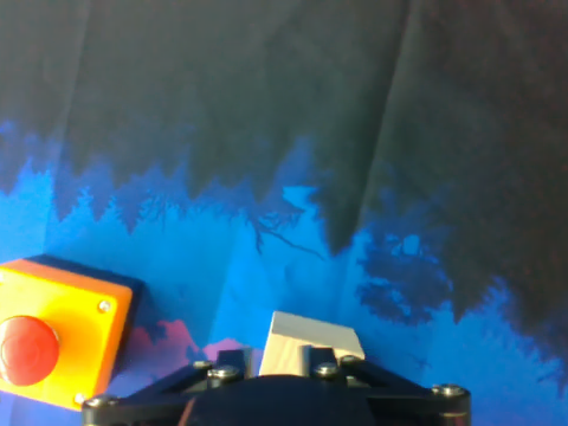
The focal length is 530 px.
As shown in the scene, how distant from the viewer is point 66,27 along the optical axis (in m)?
0.373

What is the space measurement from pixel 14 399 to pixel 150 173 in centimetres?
18.9

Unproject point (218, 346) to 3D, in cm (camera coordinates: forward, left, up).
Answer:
(38.4, 4.7, -9.5)

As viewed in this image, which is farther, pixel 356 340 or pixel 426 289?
pixel 426 289

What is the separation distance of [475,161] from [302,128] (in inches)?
4.88

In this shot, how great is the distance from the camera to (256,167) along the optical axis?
37.8 cm

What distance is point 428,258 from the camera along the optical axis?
1.247ft

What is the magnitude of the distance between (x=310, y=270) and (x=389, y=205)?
0.073m

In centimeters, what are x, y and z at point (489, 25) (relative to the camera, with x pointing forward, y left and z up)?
(37.3, -14.3, 13.1)

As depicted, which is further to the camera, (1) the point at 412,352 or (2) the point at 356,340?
(1) the point at 412,352

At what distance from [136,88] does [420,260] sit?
0.234 metres

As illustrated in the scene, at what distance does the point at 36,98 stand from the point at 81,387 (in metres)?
0.198

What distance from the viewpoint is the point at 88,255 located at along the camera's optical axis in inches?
14.98

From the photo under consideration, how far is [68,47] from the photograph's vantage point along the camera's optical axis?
0.373 metres

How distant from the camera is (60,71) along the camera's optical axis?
1.228 feet

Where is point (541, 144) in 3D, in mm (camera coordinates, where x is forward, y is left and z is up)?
(376, -181, 48)

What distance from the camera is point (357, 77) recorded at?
37.4 centimetres

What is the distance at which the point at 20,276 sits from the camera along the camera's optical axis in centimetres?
31.8

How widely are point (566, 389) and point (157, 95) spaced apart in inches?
14.10

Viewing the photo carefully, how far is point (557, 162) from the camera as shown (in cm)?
37.7
